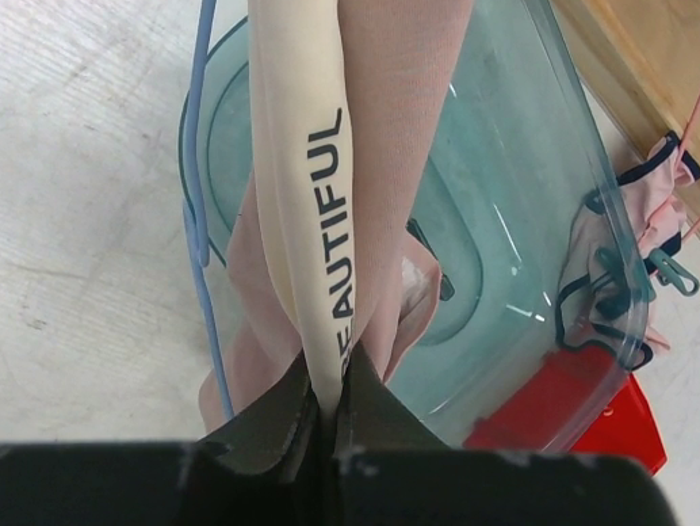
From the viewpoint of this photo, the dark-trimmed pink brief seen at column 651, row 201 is forty-two centimetres away.
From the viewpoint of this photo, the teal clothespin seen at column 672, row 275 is forty-four centimetres away.
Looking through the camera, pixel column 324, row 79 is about nine centimetres away.
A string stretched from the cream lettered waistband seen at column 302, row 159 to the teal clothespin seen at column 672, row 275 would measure forty-five centimetres.
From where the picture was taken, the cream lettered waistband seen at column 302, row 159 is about nine centimetres away.
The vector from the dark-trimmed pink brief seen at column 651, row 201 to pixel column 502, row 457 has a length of forty-five centimetres.
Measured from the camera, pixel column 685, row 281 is forty-five centimetres away.
